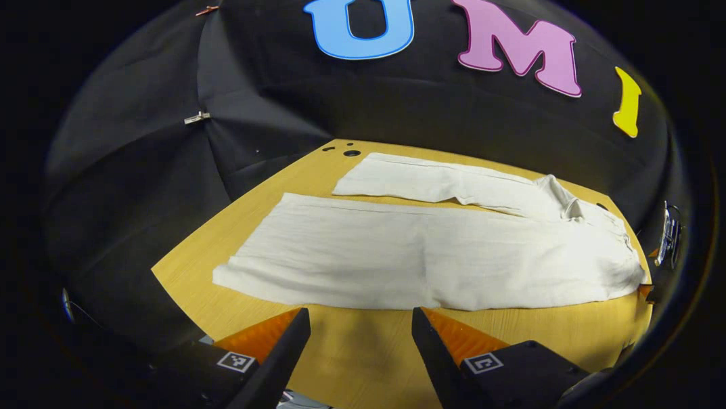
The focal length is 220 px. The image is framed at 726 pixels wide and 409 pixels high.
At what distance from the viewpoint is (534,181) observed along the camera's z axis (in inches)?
16.23

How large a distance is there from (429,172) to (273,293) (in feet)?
1.30

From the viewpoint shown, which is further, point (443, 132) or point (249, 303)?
point (443, 132)

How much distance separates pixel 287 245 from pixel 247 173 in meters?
0.53

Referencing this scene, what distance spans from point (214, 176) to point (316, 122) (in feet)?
1.31

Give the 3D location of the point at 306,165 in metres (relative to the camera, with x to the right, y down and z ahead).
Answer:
(-0.140, -0.111, 0.519)

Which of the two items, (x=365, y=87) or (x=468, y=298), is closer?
(x=468, y=298)

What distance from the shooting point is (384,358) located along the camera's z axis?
157 millimetres

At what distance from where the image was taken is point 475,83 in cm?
38.9

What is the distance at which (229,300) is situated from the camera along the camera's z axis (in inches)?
8.20

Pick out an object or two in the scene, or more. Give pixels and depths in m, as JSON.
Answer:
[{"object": "wooden table", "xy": [363, 366], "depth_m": 0.150}]

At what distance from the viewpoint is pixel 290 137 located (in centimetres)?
65.3

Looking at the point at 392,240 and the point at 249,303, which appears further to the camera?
the point at 392,240

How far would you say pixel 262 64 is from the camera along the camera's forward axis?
0.50 metres

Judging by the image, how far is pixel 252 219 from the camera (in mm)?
344

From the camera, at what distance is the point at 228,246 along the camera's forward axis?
0.29m

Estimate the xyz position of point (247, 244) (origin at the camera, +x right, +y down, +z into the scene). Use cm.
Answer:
(-17.6, 6.6, 29.0)

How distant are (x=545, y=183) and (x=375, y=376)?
55.2 cm
